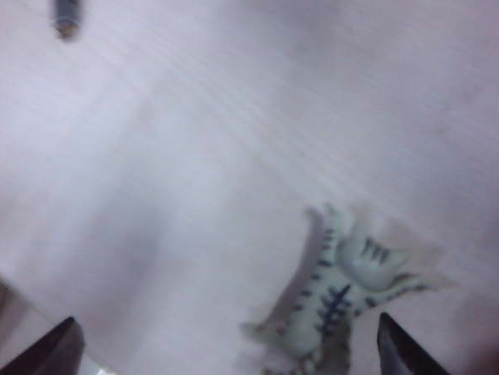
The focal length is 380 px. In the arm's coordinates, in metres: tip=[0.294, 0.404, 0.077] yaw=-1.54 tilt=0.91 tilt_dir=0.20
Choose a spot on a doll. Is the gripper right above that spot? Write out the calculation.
Doll: at (339, 294)
Spot straight below the gripper: (266, 317)
Offset right in the picture ≈ 0.025 m
Offset up in the picture ≈ 0.007 m
Picture right, in the arm's axes = (cos(yaw), sin(yaw)) = (cos(-1.54), sin(-1.54)) = (0.031, -1.000)
Picture up, in the arm's axes = (-sin(yaw), cos(yaw)) = (1.000, 0.031)
Move = offset right × picture right + offset up × picture up = 0.025 × (0.031, -1.000) + 0.007 × (1.000, 0.031) = (0.008, -0.025) m
Goal = tip + move = (0.294, 0.404) + (0.008, -0.025) = (0.302, 0.379) m
Length of the move = √(0.008² + (-0.025)²) = 0.026 m
Lined up (within 0.02 m)? 0.026 ≥ 0.02, so no
